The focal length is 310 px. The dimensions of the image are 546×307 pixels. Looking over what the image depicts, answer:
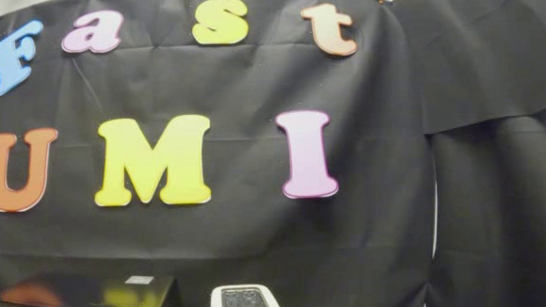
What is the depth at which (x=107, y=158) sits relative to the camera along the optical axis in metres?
0.82

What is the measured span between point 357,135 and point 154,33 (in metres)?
0.80

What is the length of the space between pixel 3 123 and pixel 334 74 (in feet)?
3.82

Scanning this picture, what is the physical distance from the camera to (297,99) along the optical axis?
3.158ft

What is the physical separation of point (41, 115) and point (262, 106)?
735 mm

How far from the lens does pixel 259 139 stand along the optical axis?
0.91 meters

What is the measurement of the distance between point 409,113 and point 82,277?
1.12 metres

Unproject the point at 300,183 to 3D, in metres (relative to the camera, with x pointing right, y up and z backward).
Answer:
(0.082, -0.096, -0.875)

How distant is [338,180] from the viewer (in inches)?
35.63

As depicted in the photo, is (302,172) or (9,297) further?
(302,172)

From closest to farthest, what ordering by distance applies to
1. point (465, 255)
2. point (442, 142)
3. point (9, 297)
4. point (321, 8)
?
1. point (9, 297)
2. point (465, 255)
3. point (442, 142)
4. point (321, 8)

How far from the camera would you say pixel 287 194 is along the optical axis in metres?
0.86

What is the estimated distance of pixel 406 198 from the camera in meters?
0.92

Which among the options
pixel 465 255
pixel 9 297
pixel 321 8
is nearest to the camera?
pixel 9 297

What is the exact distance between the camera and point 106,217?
0.77m

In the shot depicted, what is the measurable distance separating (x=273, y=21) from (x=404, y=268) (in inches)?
42.78

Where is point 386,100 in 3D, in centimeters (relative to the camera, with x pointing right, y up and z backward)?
(39.8, 22.8, -99.8)

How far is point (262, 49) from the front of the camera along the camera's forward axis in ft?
3.29

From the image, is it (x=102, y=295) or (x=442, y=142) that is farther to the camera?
(x=442, y=142)

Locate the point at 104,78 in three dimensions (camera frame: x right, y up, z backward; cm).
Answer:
(-54.6, 32.0, -87.9)

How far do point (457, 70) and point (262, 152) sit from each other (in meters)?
0.72

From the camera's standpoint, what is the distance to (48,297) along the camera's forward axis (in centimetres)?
35.9

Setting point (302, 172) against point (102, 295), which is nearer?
point (102, 295)
